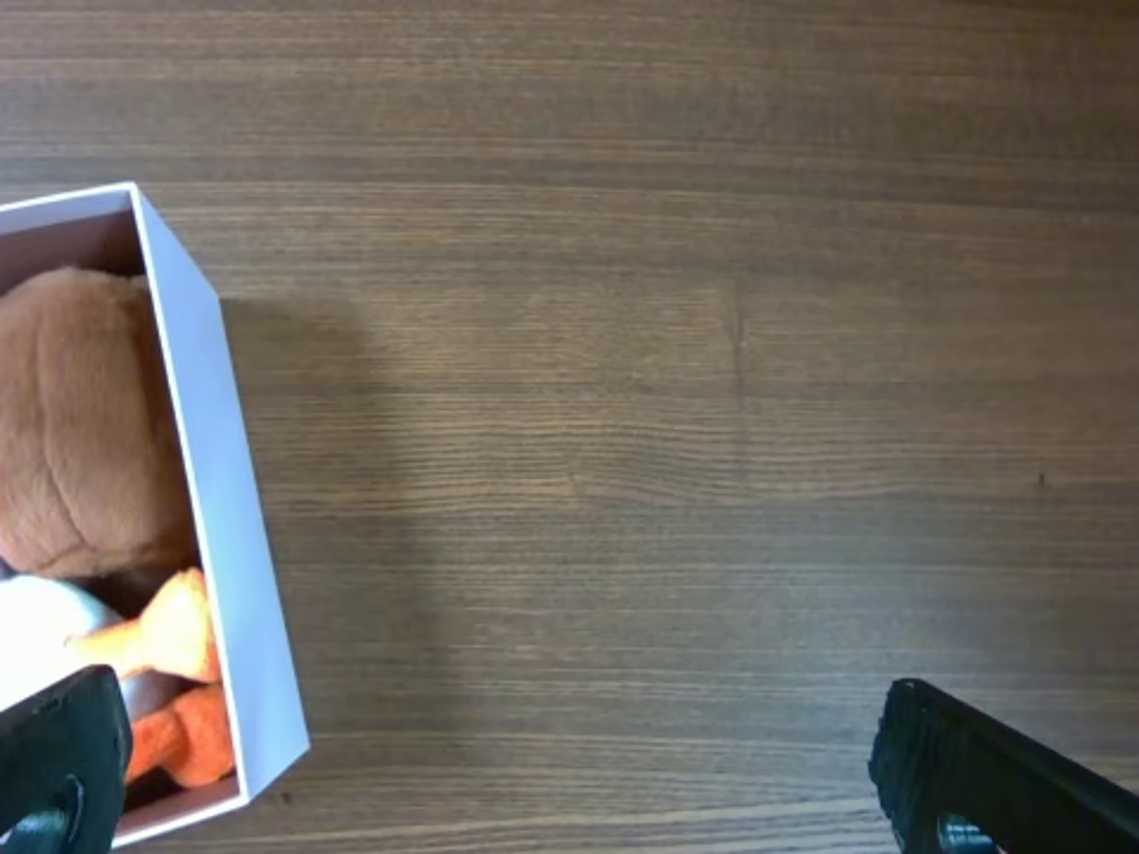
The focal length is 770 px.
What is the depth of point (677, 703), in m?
0.30
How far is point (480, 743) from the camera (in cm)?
29.5
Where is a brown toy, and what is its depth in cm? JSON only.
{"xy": [86, 487], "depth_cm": 23.3}
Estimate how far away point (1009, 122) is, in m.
0.38
